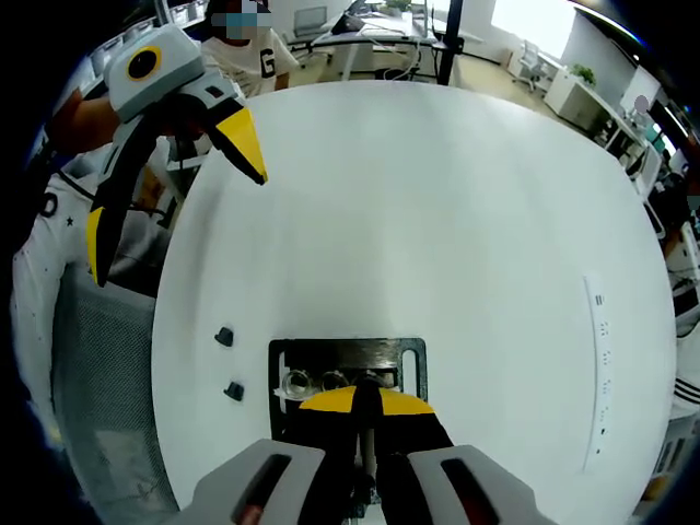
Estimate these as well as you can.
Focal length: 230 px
Prompt: what is distance of the vise near (351, 356) to the camera
Response: 15.0 cm

Prompt: what is distance of the point at (176, 324) to the camera
Response: 20.6 cm

Prompt: Please determine how far apart the vise near (351, 356) and the point at (231, 189) are.
Response: 27.0 cm

Prompt: What distance is there between the point at (281, 133) and the point at (473, 391)?
Response: 42.6 cm

